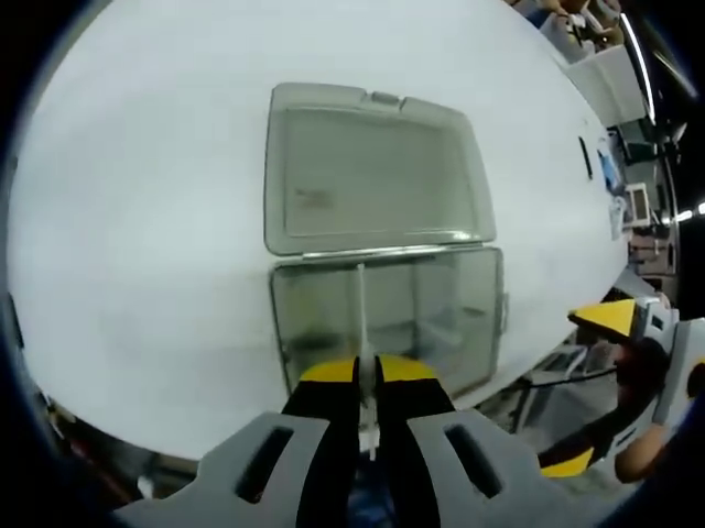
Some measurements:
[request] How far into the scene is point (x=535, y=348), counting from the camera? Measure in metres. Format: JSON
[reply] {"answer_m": 0.256}
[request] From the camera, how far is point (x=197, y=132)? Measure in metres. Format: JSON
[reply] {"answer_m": 0.129}
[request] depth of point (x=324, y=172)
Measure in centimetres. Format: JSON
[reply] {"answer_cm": 14.2}
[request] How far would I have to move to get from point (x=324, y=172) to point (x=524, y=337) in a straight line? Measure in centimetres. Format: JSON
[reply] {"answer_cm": 30.6}
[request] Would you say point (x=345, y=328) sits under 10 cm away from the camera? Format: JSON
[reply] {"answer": false}
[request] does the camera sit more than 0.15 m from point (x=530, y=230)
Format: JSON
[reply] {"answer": true}
